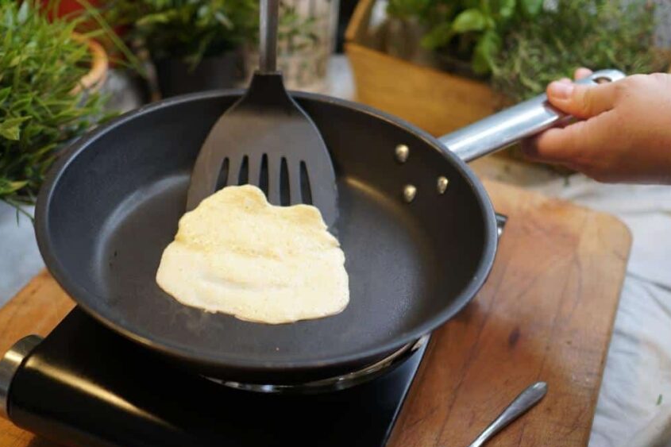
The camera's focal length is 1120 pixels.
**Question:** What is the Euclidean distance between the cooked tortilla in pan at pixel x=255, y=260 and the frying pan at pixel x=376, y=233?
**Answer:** 0.098 meters

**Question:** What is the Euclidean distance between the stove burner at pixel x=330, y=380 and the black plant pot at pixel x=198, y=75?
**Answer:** 0.456 meters

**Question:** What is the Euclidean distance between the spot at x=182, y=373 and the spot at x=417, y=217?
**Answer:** 0.216 meters

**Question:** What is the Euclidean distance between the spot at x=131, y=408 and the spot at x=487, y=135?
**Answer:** 0.305 meters

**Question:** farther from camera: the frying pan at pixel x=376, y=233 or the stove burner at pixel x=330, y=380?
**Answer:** The frying pan

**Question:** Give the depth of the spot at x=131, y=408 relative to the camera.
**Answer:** 0.645 meters

